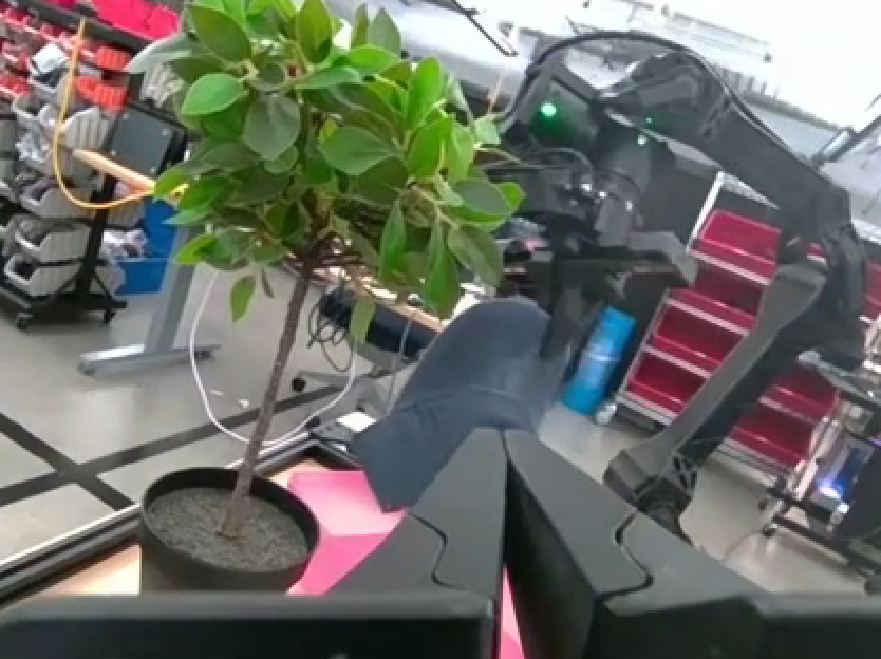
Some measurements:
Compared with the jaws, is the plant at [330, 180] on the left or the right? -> left
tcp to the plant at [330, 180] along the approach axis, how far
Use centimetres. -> 25.4
